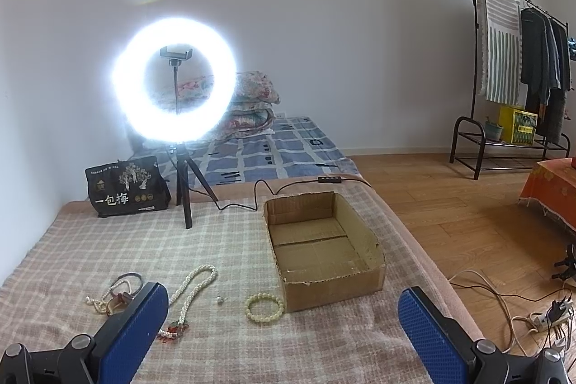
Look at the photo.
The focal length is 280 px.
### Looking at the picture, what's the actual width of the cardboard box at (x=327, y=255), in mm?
193

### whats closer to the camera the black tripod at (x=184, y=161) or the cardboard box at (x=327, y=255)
cardboard box

